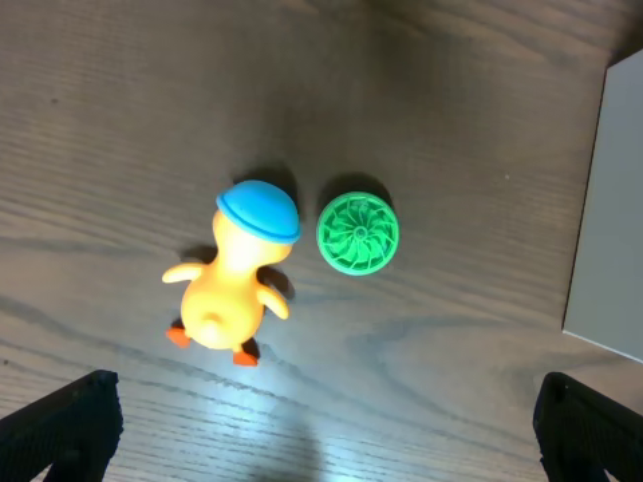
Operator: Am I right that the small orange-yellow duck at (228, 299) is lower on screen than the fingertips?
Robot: No.
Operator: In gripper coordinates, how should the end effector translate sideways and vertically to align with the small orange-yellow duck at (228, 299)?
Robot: Left 54mm, down 69mm.
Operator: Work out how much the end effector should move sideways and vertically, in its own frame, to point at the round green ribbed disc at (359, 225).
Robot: Right 24mm, down 37mm.
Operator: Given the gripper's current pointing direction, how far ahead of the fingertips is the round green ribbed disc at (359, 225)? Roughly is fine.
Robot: 175mm.
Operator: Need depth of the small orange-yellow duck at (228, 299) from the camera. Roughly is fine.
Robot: 253mm.
